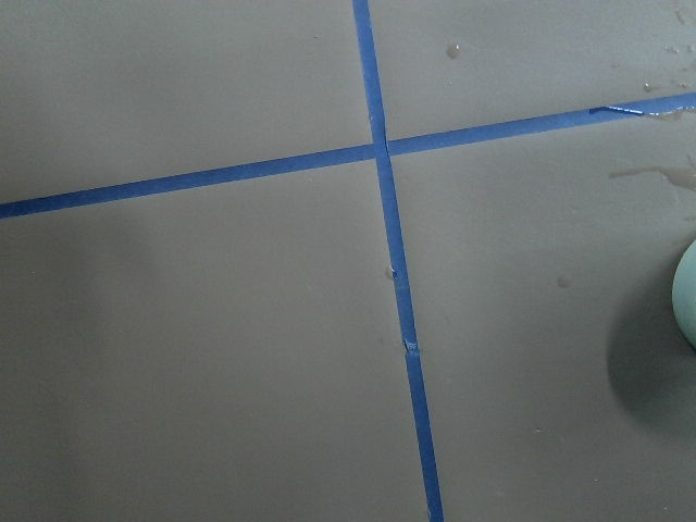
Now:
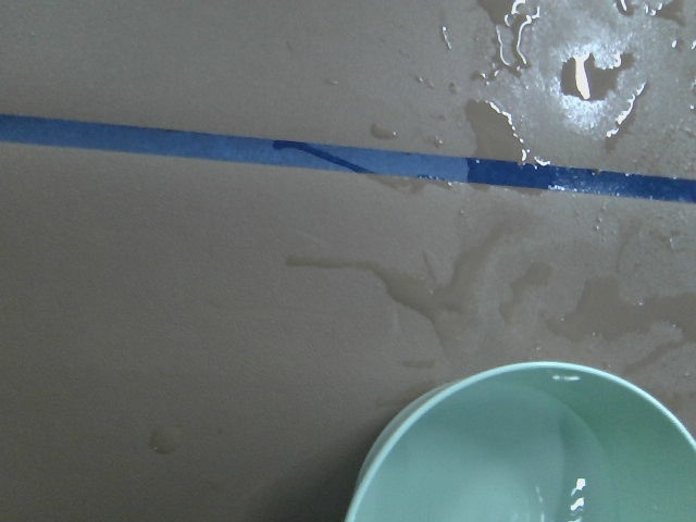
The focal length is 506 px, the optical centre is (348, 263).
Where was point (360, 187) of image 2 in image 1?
[643, 124]
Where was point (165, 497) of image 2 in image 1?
[570, 309]
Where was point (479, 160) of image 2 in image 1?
out of view
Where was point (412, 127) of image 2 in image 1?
[668, 80]
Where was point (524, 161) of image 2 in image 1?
out of view
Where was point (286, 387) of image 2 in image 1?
[622, 243]
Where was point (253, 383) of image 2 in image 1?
[604, 244]
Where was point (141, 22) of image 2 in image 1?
[504, 60]
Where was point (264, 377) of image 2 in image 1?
[609, 240]
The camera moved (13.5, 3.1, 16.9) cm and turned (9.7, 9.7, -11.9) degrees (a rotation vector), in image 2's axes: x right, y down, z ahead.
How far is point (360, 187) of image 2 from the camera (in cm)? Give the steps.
Same point in image 1: (643, 124)
Lens distortion: small
Without the rotation = (643, 124) rotated by (-9.7, -9.7, 11.9) degrees = (544, 268)
Disparity in x = 544 - 360 = 184 px
Pixels from centre = 544 - 348 = 196 px
Depth = (focal length · move right - pixels from centre · move ahead) / disparity = (506 · 13.5 - 196 · 16.9) / 184 = (6831 - 3312.4) / 184 = 3518.6 / 184 = 19.1 cm
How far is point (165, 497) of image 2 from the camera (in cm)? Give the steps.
Same point in image 1: (570, 309)
Lens distortion: small
Without the rotation = (570, 309) rotated by (-9.7, -9.7, 11.9) degrees = (458, 428)
Disparity in x = 458 - 165 = 293 px
Pixels from centre = 458 - 348 = 110 px
Depth = (focal length · move right - pixels from centre · move ahead) / disparity = (506 · 13.5 - 110 · 16.9) / 293 = (6831 - 1859) / 293 = 4972 / 293 = 17.0 cm
